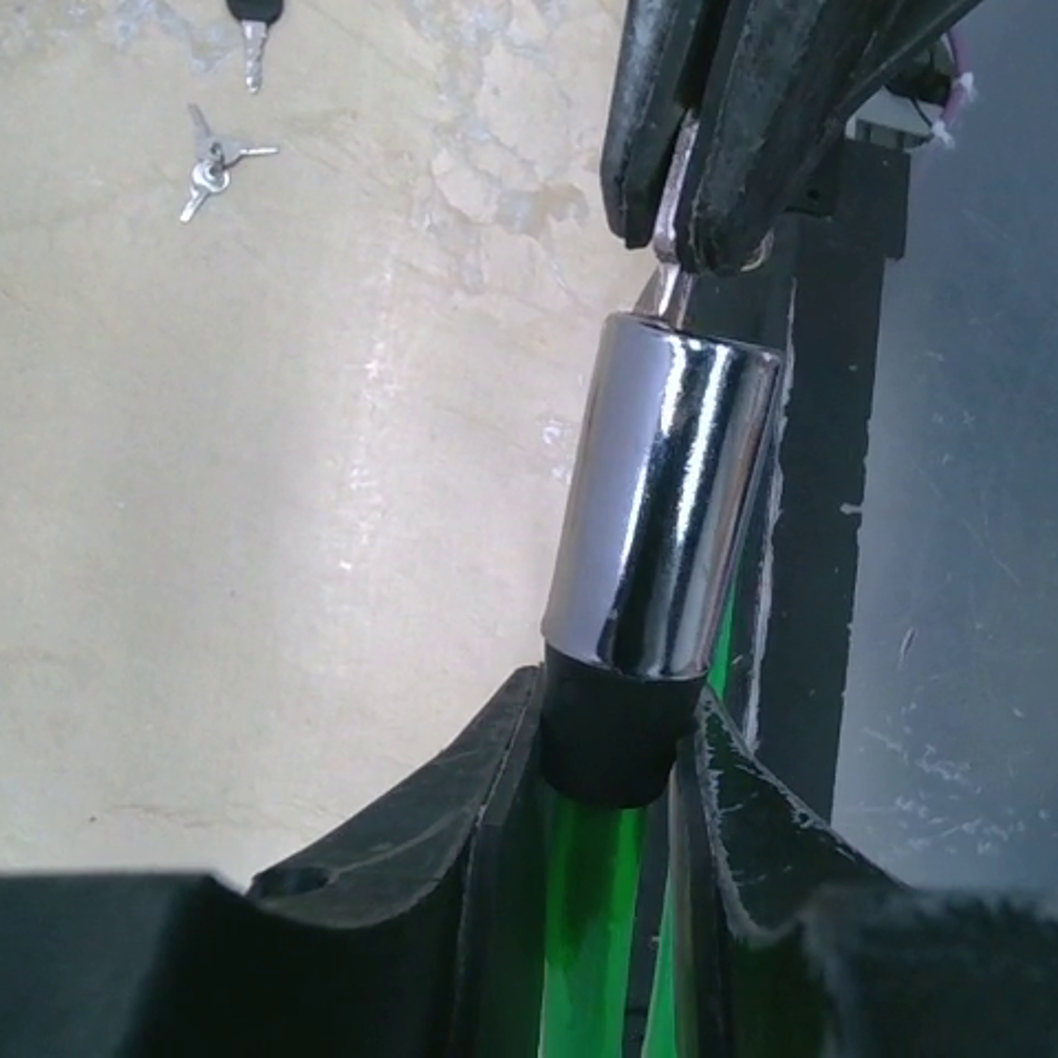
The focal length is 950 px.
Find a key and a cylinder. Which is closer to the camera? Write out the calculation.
Key: pixel (208, 175), depth ≈ 45.1 cm
Cylinder: pixel (682, 391), depth ≈ 10.6 cm
Depths: 10.6 < 45.1
Answer: cylinder
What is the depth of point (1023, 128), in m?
0.560
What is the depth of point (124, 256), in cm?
43.7
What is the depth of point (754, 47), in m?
0.086
